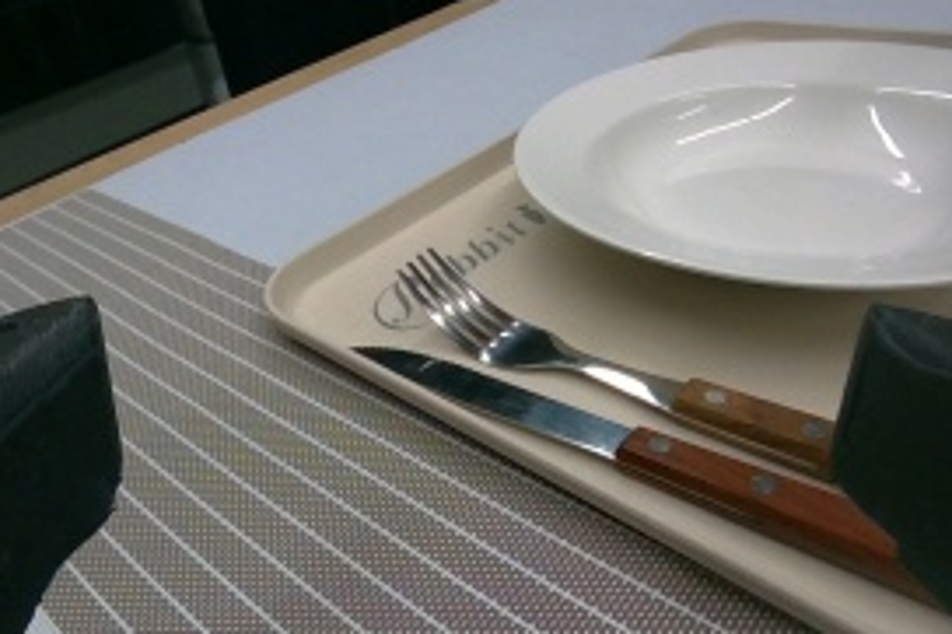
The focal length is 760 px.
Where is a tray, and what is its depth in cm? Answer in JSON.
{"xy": [684, 324], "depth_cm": 25.8}
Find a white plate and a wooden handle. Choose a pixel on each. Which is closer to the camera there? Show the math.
White plate: at (778, 162), depth ≈ 34.2 cm
Wooden handle: at (810, 516), depth ≈ 17.8 cm
Comparison: 17.8 < 34.2
Closer: wooden handle
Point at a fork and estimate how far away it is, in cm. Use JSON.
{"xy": [771, 429], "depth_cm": 20.2}
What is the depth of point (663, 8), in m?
0.572
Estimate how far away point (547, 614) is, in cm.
17.9
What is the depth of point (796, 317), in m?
0.253
